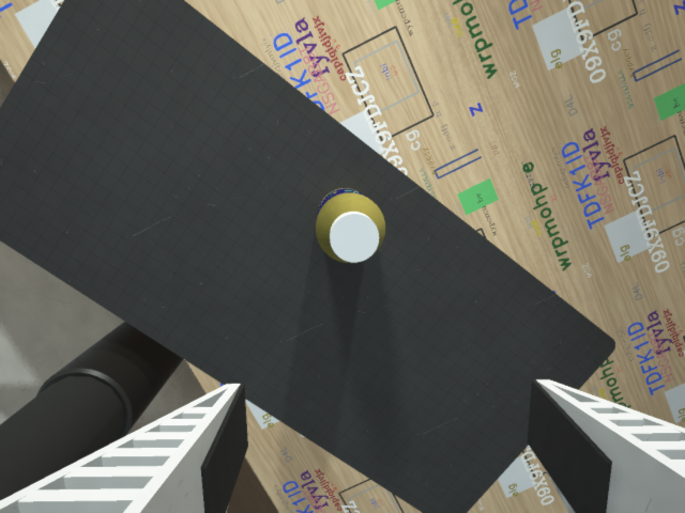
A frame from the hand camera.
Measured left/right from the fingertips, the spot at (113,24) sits 20 centimetres left.
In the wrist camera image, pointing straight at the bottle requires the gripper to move up.
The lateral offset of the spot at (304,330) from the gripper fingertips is 5 centimetres left.
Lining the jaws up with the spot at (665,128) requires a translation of 29 centimetres right and 9 centimetres up.
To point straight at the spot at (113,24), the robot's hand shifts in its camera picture up.
